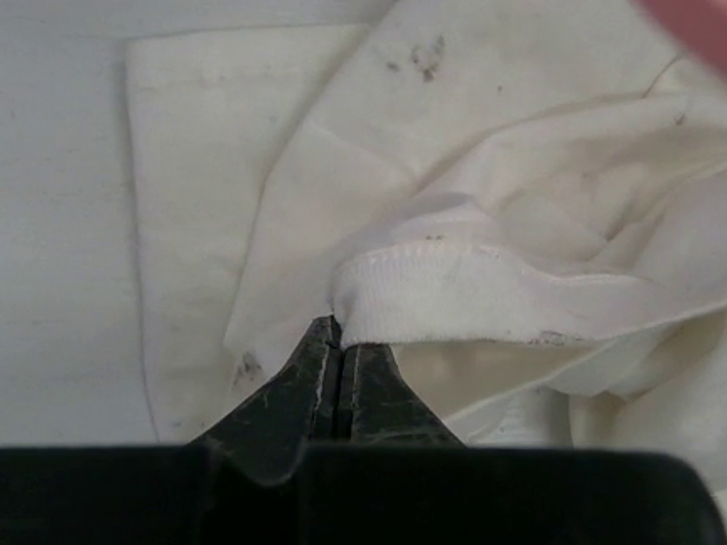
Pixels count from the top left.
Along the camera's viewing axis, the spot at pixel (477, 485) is 3.3 centimeters out.
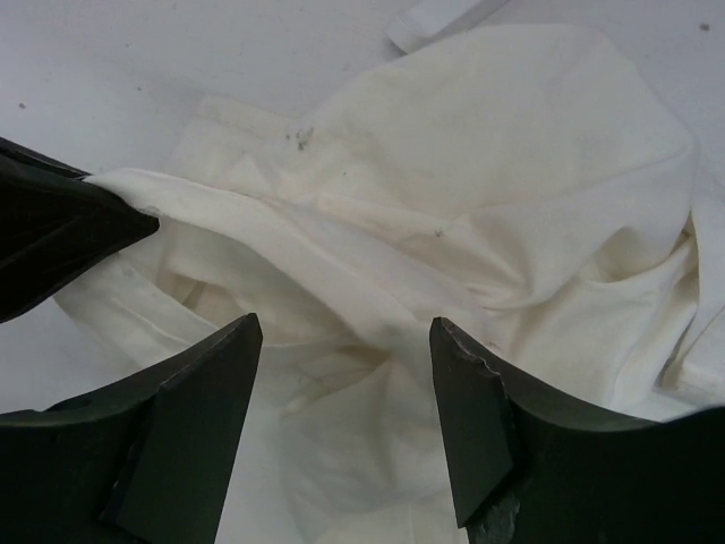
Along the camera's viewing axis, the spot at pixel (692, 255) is 22.8 centimeters out.
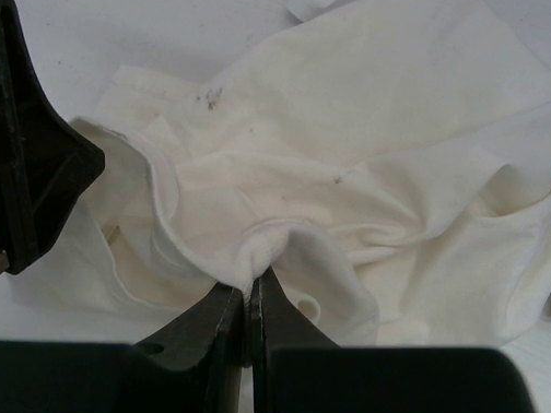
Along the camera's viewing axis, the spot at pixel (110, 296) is 27.7 centimeters out.
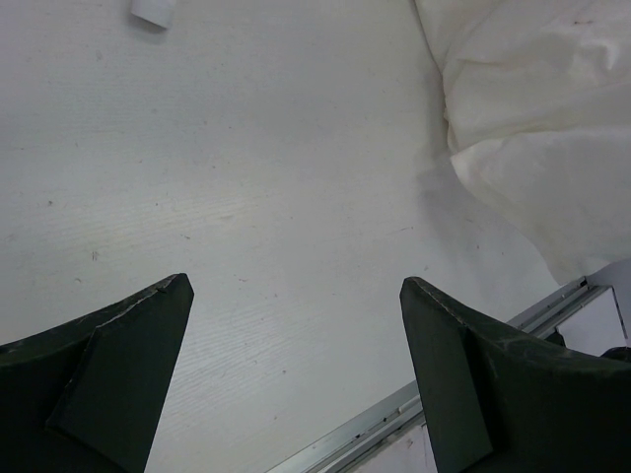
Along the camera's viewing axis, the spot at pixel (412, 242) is 43.2 centimeters out.
